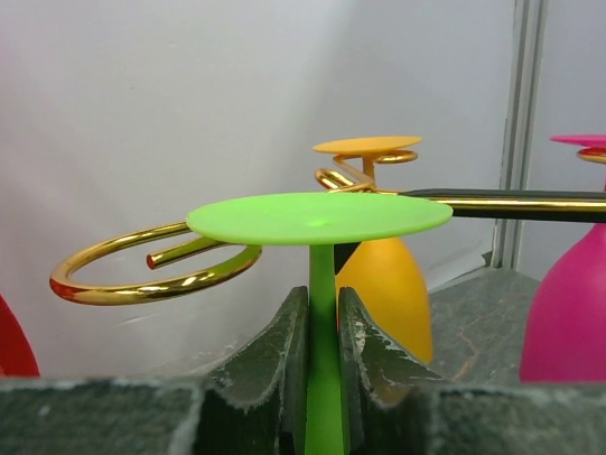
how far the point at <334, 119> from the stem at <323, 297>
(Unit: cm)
Approximately 41.5 centimetres.
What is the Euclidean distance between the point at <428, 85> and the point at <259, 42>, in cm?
Approximately 24.3 centimetres.
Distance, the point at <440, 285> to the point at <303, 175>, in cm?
Approximately 30.1 centimetres.
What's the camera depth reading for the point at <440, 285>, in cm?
Approximately 66.3 centimetres.
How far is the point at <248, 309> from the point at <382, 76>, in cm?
Approximately 32.4 centimetres.
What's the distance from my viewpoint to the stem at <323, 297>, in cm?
Approximately 12.5 centimetres.
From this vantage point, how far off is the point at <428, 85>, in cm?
Approximately 57.1 centimetres.
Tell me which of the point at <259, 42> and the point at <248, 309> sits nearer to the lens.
The point at <259, 42>.
